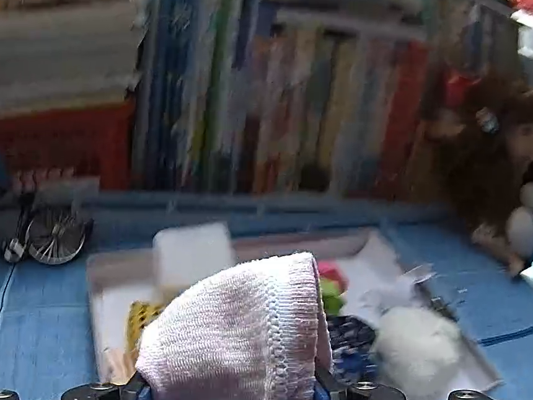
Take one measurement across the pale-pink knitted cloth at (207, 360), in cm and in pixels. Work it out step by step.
Physical size ~ 5.4 cm
Edge pixels: (140, 372), (328, 340)
Size in the image = sqrt((328 - 140)**2 + (372 - 340)**2) = 191 px
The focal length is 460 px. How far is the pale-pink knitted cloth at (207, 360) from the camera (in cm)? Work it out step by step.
Depth = focal length * physical size / size in the image = 460 * 5.4 / 191 = 13.0 cm
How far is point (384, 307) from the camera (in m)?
0.43
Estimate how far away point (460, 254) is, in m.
0.53
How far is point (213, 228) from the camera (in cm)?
38.7
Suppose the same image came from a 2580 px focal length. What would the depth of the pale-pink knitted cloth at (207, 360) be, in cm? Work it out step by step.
Depth = focal length * physical size / size in the image = 2580 * 5.4 / 191 = 72.9 cm
